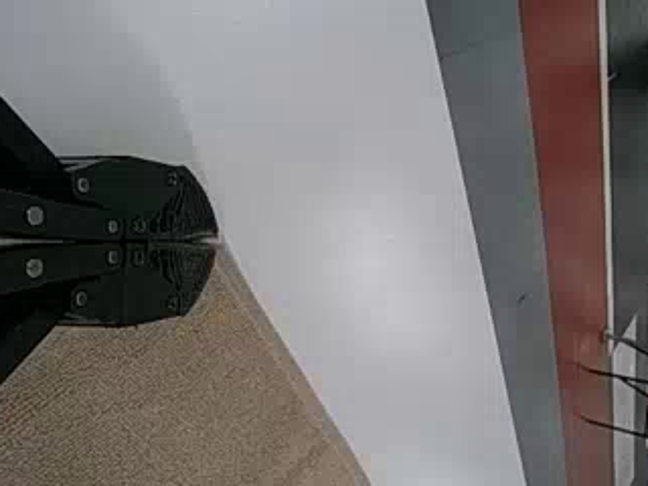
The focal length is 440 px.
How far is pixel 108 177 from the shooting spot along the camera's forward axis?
6.28 inches

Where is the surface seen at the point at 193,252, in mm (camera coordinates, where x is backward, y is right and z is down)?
(-190, -54, 4)

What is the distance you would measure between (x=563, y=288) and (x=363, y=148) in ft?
8.534

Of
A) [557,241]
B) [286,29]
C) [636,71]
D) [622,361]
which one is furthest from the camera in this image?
[622,361]

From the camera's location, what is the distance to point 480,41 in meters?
1.620

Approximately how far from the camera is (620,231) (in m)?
2.937

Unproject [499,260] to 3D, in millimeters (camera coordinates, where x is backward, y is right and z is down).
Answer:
(-1943, 803, 79)

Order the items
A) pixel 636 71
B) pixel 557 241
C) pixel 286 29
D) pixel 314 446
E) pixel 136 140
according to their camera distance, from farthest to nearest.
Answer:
1. pixel 636 71
2. pixel 557 241
3. pixel 314 446
4. pixel 286 29
5. pixel 136 140

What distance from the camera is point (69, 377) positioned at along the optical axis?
0.616 feet

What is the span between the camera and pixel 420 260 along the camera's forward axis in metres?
0.315

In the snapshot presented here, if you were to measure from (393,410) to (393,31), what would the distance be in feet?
0.858

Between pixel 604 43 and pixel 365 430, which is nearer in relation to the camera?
pixel 365 430

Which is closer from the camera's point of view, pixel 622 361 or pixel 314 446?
pixel 314 446

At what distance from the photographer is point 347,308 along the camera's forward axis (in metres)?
0.278

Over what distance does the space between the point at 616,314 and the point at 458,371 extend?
3.512 meters

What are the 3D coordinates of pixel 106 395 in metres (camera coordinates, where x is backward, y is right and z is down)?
(-0.198, -0.094, 0.066)

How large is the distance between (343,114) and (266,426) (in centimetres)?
18.3

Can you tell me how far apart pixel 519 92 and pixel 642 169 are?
1.934 m

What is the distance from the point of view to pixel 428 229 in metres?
0.315

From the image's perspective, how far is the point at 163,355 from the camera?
21.0 centimetres

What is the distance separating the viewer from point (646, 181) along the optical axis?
314.3 cm

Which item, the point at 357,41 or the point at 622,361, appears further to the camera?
the point at 622,361

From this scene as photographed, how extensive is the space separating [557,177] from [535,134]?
346mm
